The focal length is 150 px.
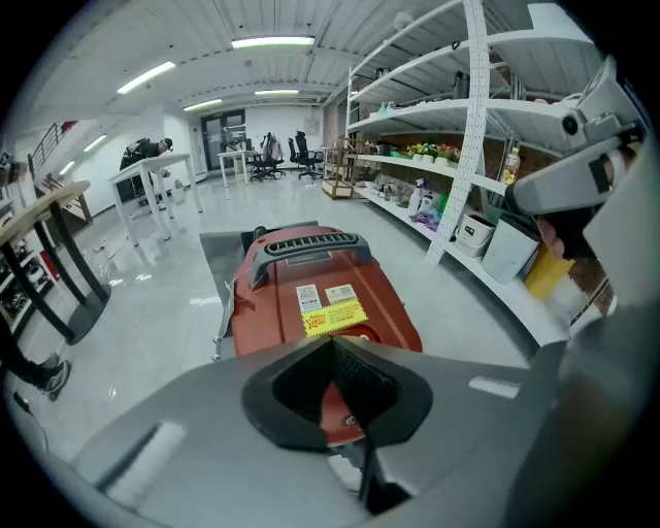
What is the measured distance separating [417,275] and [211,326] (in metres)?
1.084

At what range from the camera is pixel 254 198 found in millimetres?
2091

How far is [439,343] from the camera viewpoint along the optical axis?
50.8cm

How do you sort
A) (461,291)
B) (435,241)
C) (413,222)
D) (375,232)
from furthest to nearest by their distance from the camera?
(375,232), (413,222), (435,241), (461,291)

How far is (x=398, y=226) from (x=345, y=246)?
4.865 ft

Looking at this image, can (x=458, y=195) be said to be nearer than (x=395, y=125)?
Yes

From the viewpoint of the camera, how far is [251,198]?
6.837ft

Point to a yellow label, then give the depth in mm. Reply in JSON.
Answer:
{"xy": [332, 319], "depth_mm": 135}

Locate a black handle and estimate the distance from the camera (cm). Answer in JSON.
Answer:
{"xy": [309, 249], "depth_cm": 15.8}

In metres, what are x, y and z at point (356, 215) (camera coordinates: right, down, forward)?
(0.306, -0.489, 1.617)

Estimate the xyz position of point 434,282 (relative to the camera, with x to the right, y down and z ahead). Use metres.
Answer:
(0.632, 0.129, 0.808)

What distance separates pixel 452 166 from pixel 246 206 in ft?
7.168

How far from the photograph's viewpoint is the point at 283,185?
293.2 cm

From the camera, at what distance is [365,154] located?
5.203ft

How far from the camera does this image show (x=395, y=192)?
163.2cm

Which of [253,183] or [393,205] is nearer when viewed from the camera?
[393,205]

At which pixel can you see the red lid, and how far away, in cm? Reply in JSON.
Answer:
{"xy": [309, 294], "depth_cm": 15.4}

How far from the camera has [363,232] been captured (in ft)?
4.186

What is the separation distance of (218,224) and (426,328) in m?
1.832

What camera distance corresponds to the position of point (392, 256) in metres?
1.006
